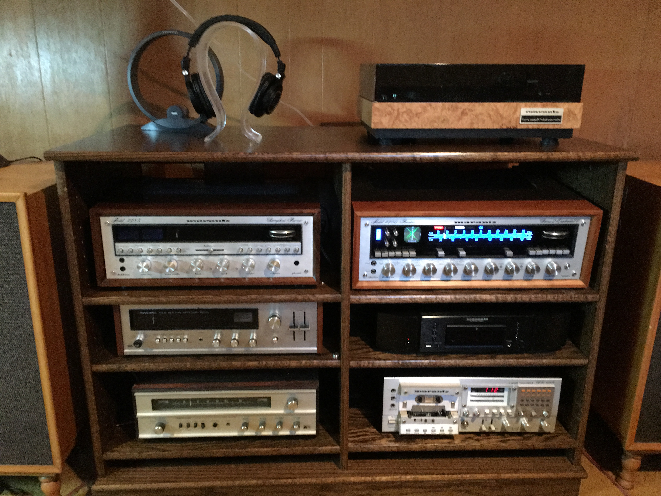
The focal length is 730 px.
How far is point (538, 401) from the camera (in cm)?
168.3
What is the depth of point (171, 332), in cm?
160.8
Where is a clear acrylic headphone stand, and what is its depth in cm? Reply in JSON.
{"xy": [210, 86], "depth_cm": 156.6}
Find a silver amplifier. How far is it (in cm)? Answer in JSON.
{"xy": [205, 245], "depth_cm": 153.3}
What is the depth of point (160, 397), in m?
1.657
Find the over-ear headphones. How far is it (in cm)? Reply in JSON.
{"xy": [265, 84], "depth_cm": 152.6}
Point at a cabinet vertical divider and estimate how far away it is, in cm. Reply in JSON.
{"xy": [345, 316], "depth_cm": 157.0}
